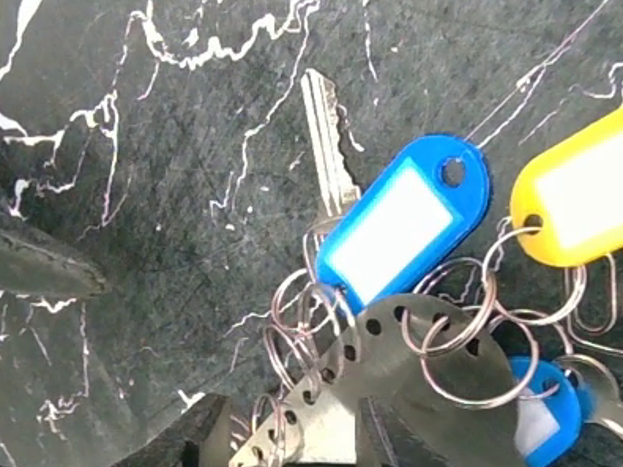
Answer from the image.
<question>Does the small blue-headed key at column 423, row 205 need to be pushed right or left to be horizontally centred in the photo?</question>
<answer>Left</answer>
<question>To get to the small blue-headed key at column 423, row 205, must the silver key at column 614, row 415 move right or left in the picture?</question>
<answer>Left</answer>
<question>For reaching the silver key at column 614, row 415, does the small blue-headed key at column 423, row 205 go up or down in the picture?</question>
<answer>Down</answer>
